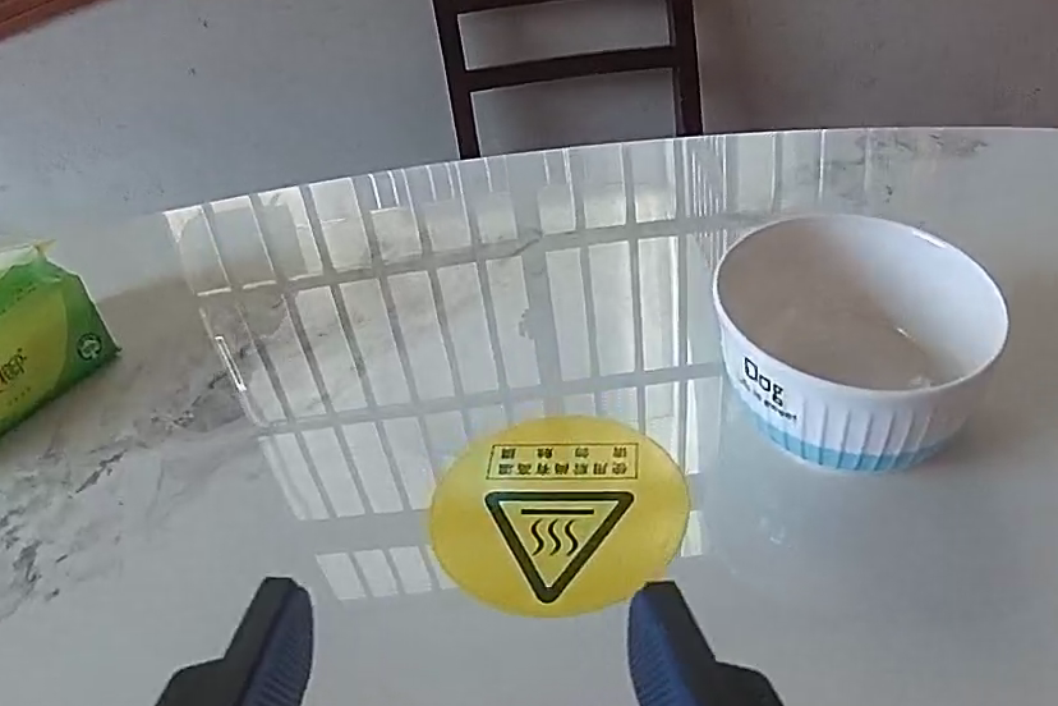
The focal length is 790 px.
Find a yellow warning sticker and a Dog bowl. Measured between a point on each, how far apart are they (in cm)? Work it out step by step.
Yellow warning sticker: pixel (555, 516), depth ≈ 28.8 cm
Dog bowl: pixel (860, 330), depth ≈ 31.2 cm
Offset across the image ≈ 15.7 cm
Depth offset = 31.2 - 28.8 = 2.4 cm
Total distance = sqrt(offset across the image^2 + depth offset^2) = sqrt(15.7^2 + 2.4^2) = 15.9 cm
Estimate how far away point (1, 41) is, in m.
0.969
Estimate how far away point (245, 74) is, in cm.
103.2
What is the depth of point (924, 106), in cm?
103.2
